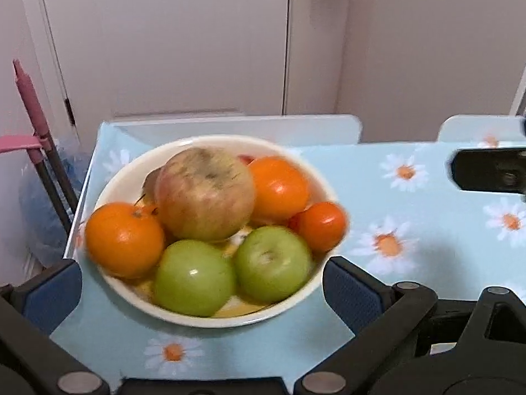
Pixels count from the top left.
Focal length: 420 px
closest to cam between the large orange at (122, 236) and the white bowl? Reply in plain English.
Going with the large orange.

Does the large orange at (122, 236) stretch wider than 14 centimetres? Write 1 for yes and 0 for no.
0

